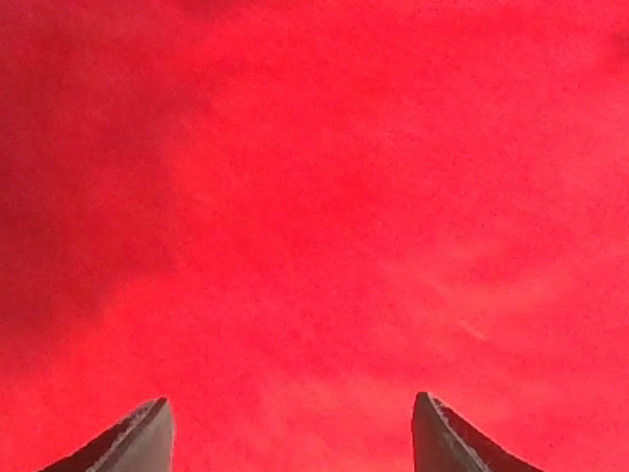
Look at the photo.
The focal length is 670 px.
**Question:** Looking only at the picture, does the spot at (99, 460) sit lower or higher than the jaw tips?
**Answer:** In the picture, the spot at (99, 460) appears lower than the jaw tips.

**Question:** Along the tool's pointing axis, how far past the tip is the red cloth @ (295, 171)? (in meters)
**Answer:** 0.068 m ahead.

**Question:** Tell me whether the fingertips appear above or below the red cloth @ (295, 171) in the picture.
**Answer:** The fingertips appear below the red cloth @ (295, 171) in the picture.

